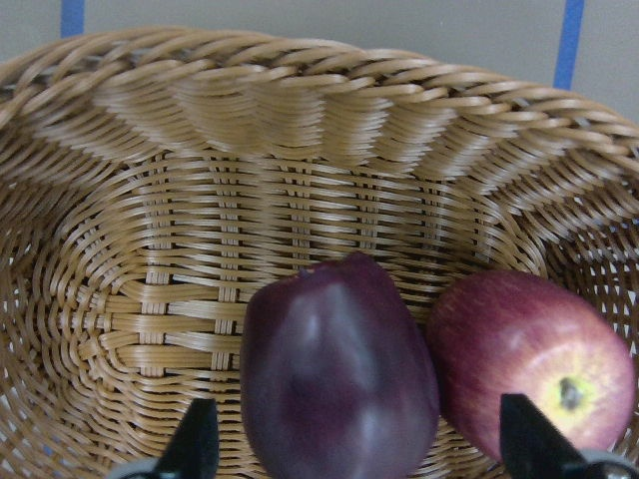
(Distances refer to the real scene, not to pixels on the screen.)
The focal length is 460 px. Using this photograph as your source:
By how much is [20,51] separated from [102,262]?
102mm

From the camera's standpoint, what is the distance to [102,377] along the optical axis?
0.218 metres

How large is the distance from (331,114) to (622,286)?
155mm

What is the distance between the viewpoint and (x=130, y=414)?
22.3 cm

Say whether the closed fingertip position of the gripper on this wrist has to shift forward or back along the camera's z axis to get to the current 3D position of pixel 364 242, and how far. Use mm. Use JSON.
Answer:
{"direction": "forward", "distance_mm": 59}

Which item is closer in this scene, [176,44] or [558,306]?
[176,44]

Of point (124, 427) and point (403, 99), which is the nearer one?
point (403, 99)

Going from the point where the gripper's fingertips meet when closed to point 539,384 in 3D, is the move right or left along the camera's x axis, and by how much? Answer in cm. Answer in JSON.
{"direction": "right", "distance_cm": 7.0}

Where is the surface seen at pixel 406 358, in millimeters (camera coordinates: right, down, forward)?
(31, 47, 176)

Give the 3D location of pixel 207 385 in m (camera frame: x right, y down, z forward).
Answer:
(-0.057, 0.072, 0.222)

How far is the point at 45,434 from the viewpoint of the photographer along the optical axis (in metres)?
0.211

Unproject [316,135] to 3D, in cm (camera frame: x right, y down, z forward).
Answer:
(-0.4, -4.2, 18.9)

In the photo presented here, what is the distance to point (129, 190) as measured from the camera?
20.1cm

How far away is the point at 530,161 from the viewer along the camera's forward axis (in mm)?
184

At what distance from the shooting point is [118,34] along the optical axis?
0.142 metres

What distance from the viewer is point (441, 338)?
0.646ft

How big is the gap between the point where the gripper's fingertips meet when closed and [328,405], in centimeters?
1.1

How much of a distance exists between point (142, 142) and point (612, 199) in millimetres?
192

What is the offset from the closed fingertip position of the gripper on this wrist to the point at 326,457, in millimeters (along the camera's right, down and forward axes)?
(-10, 19, 4)

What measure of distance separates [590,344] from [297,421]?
11.4 centimetres

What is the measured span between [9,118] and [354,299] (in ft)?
0.421

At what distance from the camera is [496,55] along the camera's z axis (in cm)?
22.7

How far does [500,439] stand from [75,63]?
0.178m

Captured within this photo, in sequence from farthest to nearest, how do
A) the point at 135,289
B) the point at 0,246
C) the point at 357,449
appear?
1. the point at 135,289
2. the point at 0,246
3. the point at 357,449

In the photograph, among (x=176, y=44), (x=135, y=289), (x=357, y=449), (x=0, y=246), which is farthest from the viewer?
(x=135, y=289)

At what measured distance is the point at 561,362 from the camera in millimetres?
174

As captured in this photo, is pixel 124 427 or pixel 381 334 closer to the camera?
pixel 381 334
